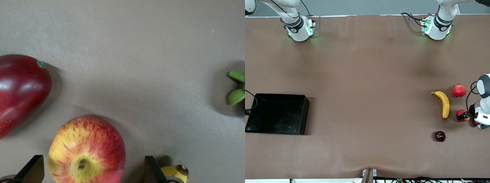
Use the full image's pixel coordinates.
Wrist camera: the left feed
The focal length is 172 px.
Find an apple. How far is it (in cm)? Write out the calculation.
Location: (86, 156)
Edge pixels: (53, 140), (122, 174)
Size in the image = √((122 - 53)² + (174 - 140)²) = 77 px
Actual size ≈ 6.7 cm
Distance = focal length · actual size / size in the image = 172 · 6.7 / 77 = 15.0 cm
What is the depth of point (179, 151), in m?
0.209
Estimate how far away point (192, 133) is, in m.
0.206
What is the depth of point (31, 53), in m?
0.193
